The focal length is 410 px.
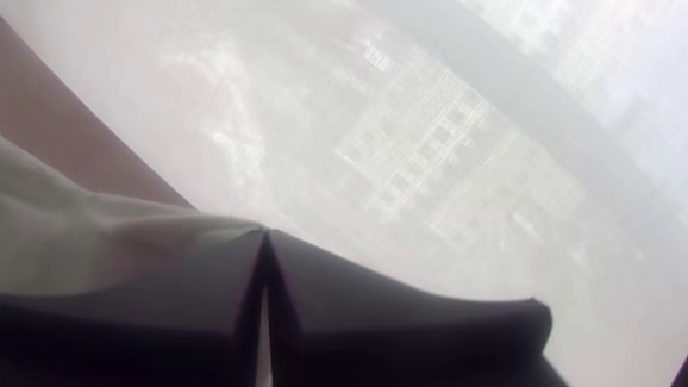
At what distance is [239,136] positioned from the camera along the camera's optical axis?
45.0 centimetres

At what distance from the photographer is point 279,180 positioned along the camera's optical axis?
1.500 ft

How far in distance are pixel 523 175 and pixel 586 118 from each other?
0.091m

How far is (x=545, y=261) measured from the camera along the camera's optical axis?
16.47 inches

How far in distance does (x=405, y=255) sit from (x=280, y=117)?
20.7 cm

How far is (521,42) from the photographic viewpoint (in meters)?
0.357

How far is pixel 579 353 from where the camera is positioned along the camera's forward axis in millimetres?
429

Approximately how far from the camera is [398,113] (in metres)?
0.409

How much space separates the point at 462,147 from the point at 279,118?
7.79 inches

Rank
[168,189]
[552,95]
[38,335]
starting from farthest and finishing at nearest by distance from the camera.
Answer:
1. [552,95]
2. [168,189]
3. [38,335]

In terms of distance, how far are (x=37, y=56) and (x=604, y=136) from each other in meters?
0.523

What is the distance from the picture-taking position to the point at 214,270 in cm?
6.6

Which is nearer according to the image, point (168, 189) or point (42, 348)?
point (42, 348)

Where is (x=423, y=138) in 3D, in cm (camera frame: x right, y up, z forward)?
(8.2, 5.4, 41.2)

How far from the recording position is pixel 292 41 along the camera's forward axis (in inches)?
15.91

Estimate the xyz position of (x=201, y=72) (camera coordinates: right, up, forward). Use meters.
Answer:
(-0.162, 0.139, 0.434)

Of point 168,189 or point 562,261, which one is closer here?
point 168,189

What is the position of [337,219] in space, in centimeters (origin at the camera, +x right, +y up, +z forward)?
(-0.7, -2.9, 45.6)

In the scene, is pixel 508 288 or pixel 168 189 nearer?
pixel 168 189

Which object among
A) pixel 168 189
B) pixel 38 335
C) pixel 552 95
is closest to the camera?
pixel 38 335

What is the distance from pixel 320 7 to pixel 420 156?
0.604 feet

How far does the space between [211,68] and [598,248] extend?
48.9 centimetres

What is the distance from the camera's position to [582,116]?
0.363 metres
